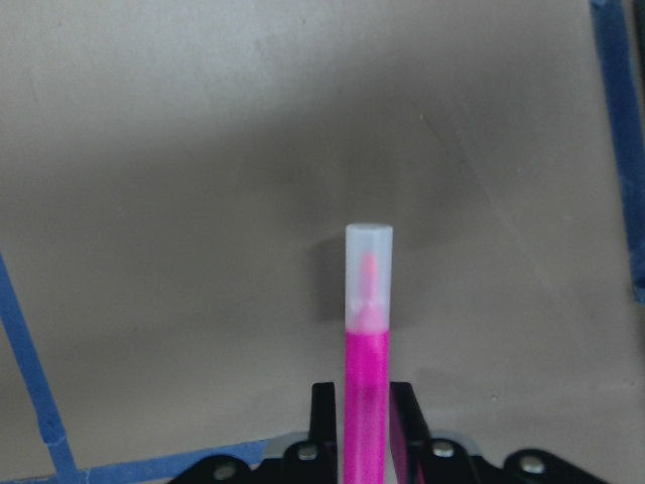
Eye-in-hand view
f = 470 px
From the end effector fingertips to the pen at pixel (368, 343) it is 0.023 metres.
